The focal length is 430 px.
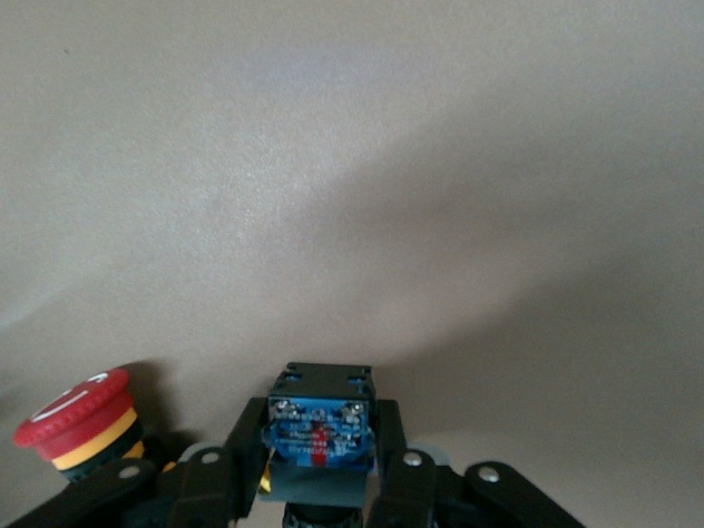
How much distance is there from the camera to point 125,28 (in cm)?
15.3

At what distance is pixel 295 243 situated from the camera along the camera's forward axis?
15.8 cm

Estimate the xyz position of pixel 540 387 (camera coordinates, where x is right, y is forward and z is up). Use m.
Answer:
(0.069, 0.156, -0.045)

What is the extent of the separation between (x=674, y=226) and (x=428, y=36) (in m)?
0.104

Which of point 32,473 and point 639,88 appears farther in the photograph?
point 32,473

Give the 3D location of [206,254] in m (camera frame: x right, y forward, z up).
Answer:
(-0.055, 0.162, 0.004)

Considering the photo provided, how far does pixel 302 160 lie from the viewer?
15.3 cm

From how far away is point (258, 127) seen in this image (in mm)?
153

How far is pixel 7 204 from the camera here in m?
0.168

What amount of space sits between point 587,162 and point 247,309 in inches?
5.14

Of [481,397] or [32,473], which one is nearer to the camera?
[481,397]

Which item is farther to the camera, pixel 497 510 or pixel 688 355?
pixel 688 355

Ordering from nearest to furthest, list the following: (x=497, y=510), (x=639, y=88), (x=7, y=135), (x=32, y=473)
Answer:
1. (x=497, y=510)
2. (x=639, y=88)
3. (x=7, y=135)
4. (x=32, y=473)

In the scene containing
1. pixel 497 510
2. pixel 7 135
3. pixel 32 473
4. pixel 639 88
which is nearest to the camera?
pixel 497 510

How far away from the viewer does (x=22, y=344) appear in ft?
0.582

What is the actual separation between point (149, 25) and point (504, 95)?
0.126m

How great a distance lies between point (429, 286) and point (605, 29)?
10.0cm

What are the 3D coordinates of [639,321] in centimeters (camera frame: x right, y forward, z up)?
(10.0, 14.8, -2.0)

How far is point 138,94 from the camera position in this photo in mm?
156

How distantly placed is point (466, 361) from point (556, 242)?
0.173ft

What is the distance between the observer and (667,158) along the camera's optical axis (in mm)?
140

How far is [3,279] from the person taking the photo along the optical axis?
17.4 centimetres

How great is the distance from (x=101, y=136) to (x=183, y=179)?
3.5 cm
